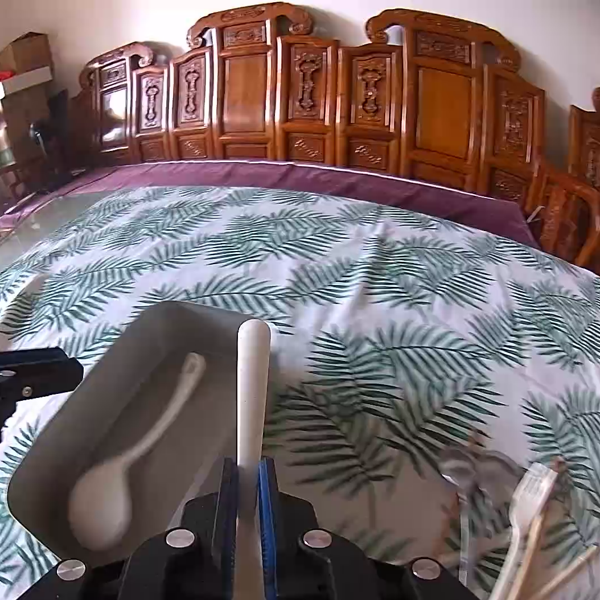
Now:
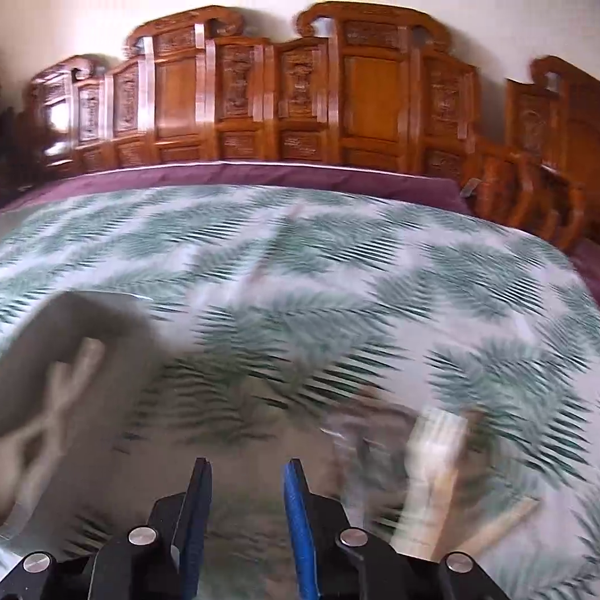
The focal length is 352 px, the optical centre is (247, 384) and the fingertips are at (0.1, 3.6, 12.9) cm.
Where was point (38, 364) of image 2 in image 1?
[134, 377]
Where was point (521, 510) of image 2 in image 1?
[585, 556]
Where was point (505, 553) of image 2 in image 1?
[572, 595]
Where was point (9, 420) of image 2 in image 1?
[103, 438]
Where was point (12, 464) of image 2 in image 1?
[117, 493]
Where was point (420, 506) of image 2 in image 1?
[514, 551]
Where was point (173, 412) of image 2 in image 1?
[291, 447]
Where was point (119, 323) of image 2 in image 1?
[231, 343]
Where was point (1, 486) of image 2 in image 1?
[105, 517]
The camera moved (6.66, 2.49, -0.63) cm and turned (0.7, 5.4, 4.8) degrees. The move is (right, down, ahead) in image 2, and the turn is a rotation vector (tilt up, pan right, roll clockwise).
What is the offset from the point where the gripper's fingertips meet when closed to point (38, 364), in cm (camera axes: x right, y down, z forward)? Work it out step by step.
In image 1: (134, 377)
Lens distortion: too large to triangulate
Estimated depth ≈ 27.6 cm
Right of the camera ≈ -18.8 cm
Down from the camera ≈ -1.8 cm
From the fingertips = (right, down, depth) - fingertips = (-18.8, -1.8, 27.6) - (0.1, 3.6, 12.9) = (-18.9, -5.4, 14.7) cm
If I closed now, would that point be between the fingertips? no
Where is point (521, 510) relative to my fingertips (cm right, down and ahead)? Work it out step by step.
In image 1: (585, 556)
Lens distortion: too large to triangulate
Estimated depth ≈ 17.4 cm
Right of the camera ≈ 18.7 cm
Down from the camera ≈ 8.6 cm
From the fingertips = (right, down, depth) - fingertips = (18.7, 8.6, 17.4) - (0.1, 3.6, 12.9) = (18.6, 5.0, 4.5) cm
If I closed now, would that point be between the fingertips? no
